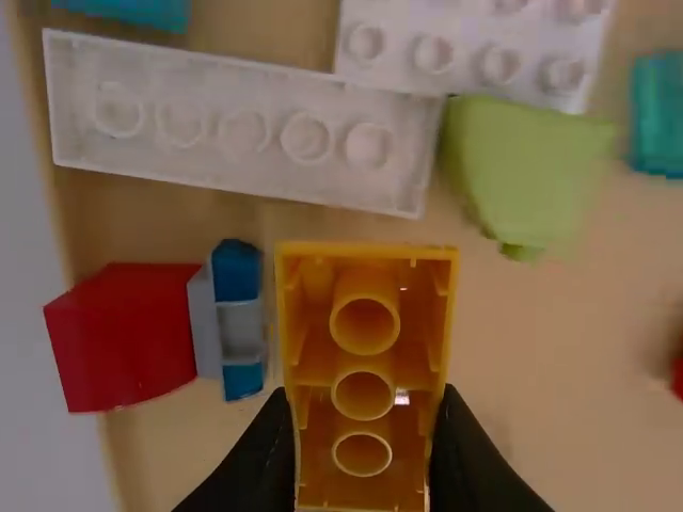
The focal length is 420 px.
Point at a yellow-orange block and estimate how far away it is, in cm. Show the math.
Location: (363, 368)
Opposite edges: (284, 376), (446, 376)
Apparent size = 446 - 284 = 162 px
Real size ≈ 3.2 cm
Depth = focal length · real size / apparent size = 420 · 3.2 / 162 = 8.3 cm
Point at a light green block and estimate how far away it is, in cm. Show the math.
Location: (528, 164)
Opposite edges: (504, 254), (534, 108)
Apparent size = √((534 - 504)² + (254 - 108)²) = 149 px
Real size ≈ 3.4 cm
Depth = focal length · real size / apparent size = 420 · 3.4 / 149 = 9.6 cm
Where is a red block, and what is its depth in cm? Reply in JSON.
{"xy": [123, 336], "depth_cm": 11.2}
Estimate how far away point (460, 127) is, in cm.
8.9
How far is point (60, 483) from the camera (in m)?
0.166
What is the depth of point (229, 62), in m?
0.101
